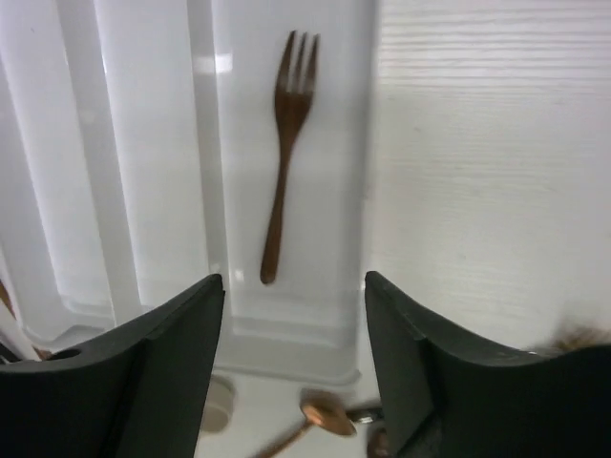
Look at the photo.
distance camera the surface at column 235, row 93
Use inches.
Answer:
Somewhere near 9.3 inches.
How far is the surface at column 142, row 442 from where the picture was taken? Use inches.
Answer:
I'd estimate 3.0 inches.
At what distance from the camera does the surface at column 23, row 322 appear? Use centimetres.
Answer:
Around 29.1 centimetres.
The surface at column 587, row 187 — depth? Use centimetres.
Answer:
Roughly 22.2 centimetres from the viewpoint.
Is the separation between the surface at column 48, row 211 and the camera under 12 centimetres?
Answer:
no
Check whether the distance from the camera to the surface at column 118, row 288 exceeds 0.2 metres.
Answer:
yes
